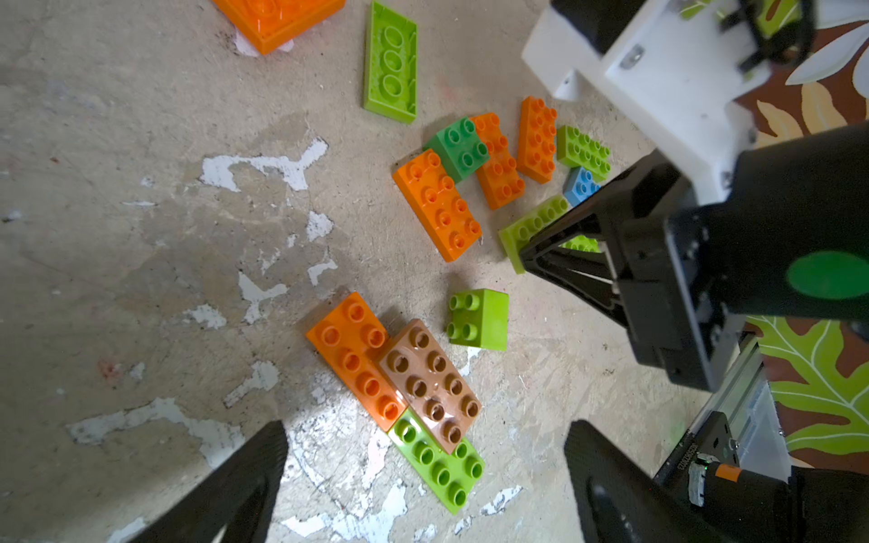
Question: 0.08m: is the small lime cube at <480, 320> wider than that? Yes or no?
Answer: No.

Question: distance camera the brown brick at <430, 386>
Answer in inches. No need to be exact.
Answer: Approximately 6in.

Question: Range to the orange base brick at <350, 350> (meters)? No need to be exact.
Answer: Approximately 0.15m.

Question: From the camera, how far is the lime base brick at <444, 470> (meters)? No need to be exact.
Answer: Approximately 0.17m.

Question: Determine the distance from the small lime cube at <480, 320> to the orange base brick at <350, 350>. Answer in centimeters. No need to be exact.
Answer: Approximately 7cm.

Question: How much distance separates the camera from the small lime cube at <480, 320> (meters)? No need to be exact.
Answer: Approximately 0.17m.

